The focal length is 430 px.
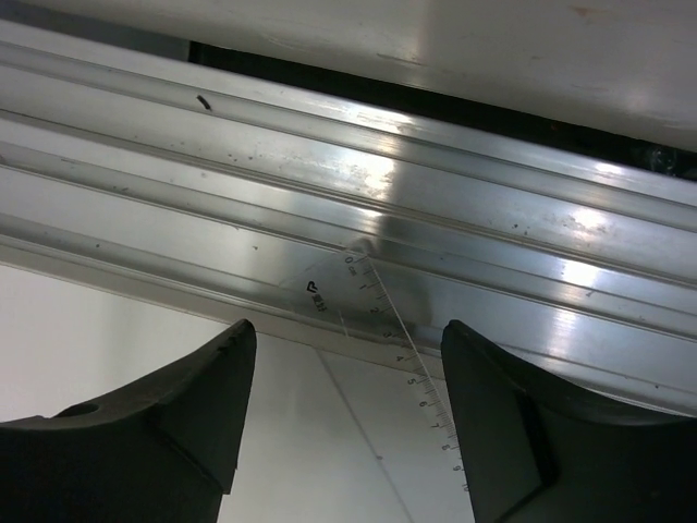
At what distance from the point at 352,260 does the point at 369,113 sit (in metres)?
0.06

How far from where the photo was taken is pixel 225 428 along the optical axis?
113 mm

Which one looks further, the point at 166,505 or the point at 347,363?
the point at 347,363

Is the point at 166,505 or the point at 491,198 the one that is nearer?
the point at 166,505

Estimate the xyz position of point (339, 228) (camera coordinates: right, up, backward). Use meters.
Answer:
(-0.005, 0.014, -0.161)

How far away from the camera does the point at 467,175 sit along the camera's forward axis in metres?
0.16

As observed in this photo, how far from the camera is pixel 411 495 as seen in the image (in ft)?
0.55

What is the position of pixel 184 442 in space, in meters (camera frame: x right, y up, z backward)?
(-0.034, -0.036, -0.086)

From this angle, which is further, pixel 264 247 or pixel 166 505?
pixel 264 247

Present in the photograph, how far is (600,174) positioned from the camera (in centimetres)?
15.6

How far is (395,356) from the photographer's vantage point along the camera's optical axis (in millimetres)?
158

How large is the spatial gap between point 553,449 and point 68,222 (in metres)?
0.18

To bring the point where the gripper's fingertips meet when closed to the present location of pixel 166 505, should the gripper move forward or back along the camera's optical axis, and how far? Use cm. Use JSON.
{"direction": "back", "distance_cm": 7.1}

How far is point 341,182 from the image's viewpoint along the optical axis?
164mm

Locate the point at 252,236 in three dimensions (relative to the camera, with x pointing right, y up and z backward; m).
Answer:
(-0.039, 0.010, -0.163)

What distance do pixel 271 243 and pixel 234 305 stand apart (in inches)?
1.09

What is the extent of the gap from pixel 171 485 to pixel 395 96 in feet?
0.50

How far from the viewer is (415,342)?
161 mm

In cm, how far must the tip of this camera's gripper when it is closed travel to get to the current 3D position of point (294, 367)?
2.8

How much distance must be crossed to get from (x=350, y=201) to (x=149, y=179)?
0.08 meters

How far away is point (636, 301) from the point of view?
0.512 ft

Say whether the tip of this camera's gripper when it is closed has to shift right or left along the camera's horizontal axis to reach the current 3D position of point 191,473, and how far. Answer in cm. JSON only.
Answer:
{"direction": "left", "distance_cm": 3.2}

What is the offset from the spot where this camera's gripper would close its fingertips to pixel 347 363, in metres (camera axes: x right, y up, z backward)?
(0.000, -0.013, -0.010)

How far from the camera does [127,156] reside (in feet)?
0.54

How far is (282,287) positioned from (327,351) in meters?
0.03
